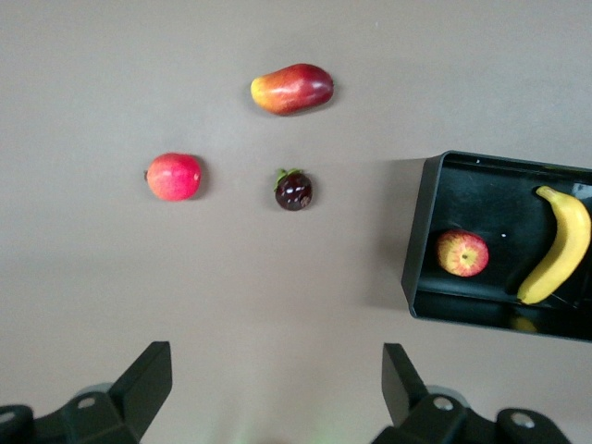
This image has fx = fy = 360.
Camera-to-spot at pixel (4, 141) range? 23.7 inches
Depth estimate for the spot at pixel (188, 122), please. 22.9 inches
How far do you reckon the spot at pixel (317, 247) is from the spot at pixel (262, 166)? 6.4 inches
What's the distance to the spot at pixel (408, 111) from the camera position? 22.0 inches
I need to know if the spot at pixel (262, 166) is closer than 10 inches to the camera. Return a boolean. false
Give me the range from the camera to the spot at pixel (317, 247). 24.0 inches
